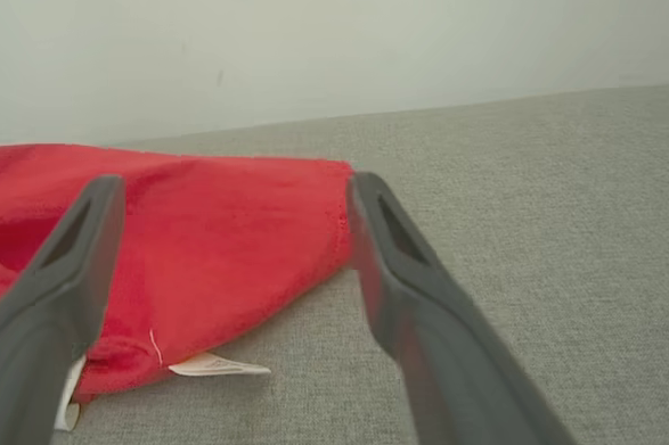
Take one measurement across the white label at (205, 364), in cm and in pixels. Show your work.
True span: about 3.4 cm
Edges: (173, 364), (255, 364)
Apparent span = 255 - 173 = 82 px
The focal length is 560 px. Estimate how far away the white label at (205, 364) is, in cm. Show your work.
Depth = focal length * true span / apparent span = 560 * 3.4 / 82 = 23.2 cm
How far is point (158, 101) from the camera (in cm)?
62.7
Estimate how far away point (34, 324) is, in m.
0.078
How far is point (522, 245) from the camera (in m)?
0.274
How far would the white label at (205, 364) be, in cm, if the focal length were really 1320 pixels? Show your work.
Depth = focal length * true span / apparent span = 1320 * 3.4 / 82 = 54.7 cm
